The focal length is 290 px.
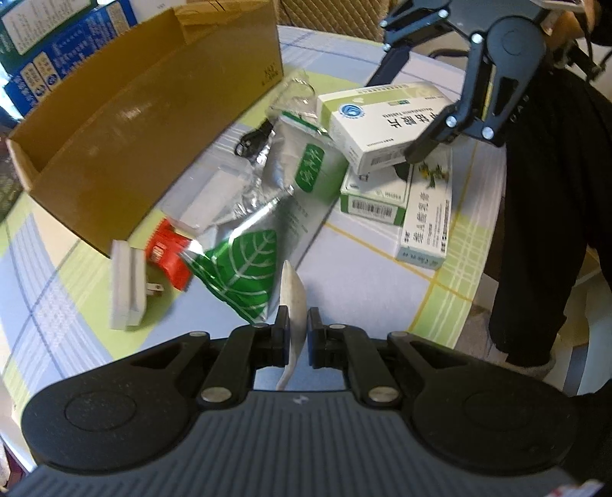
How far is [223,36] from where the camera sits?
0.232 metres

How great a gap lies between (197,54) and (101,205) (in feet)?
0.561

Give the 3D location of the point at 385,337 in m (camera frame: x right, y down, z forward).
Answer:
(0.064, 0.071, 0.200)

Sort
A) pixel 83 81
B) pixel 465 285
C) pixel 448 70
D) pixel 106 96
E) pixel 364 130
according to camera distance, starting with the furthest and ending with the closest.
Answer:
pixel 448 70 > pixel 106 96 > pixel 83 81 > pixel 465 285 > pixel 364 130

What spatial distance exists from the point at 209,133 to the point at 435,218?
0.836 ft

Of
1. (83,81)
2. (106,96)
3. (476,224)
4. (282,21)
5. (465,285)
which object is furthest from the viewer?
(282,21)

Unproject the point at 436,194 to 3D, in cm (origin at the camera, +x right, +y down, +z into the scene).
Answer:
(11.6, -4.2, 22.2)

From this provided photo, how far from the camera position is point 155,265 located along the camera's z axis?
0.786 ft

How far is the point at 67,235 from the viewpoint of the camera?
10.84 inches

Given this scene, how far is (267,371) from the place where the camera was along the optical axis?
19.6 centimetres

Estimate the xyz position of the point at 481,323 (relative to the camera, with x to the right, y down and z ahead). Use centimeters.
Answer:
(32.5, 14.4, 42.3)

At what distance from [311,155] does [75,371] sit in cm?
31.8

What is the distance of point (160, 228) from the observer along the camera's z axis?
0.798ft

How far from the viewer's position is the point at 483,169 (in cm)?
26.5

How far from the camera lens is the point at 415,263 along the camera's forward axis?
222mm

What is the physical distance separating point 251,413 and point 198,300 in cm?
19.1

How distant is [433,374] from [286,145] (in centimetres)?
21.8

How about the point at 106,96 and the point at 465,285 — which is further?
the point at 106,96

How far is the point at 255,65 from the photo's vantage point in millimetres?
301

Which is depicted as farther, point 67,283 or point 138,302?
point 67,283

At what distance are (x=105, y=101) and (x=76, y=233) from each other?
0.258m

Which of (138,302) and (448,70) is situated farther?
(448,70)

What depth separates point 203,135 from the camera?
294mm
